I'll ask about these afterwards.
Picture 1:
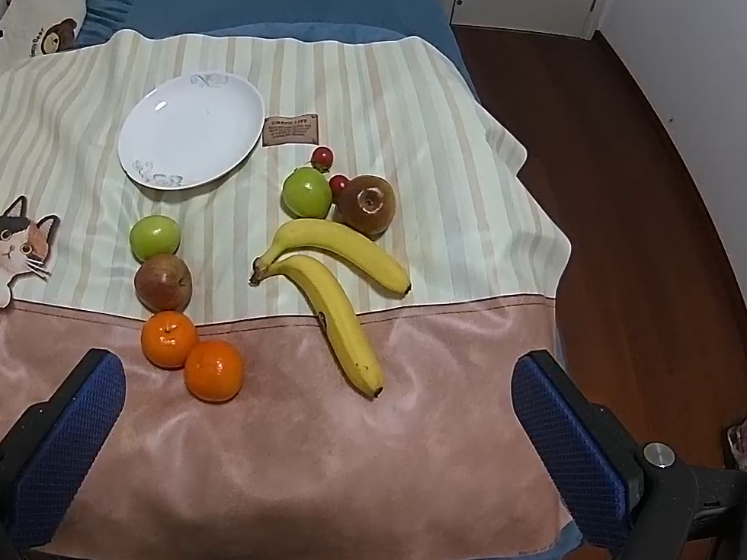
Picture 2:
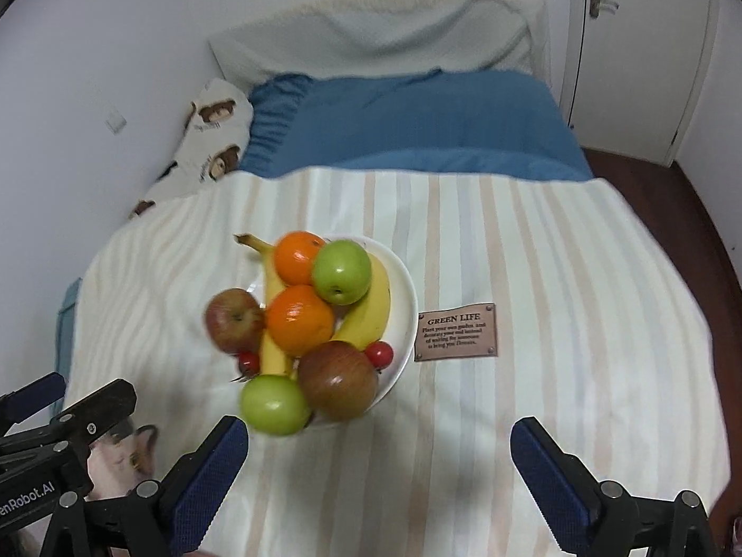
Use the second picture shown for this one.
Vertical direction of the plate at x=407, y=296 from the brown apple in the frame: up
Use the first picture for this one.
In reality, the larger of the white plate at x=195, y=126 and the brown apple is the white plate.
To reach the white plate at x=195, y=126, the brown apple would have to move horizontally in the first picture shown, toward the left.
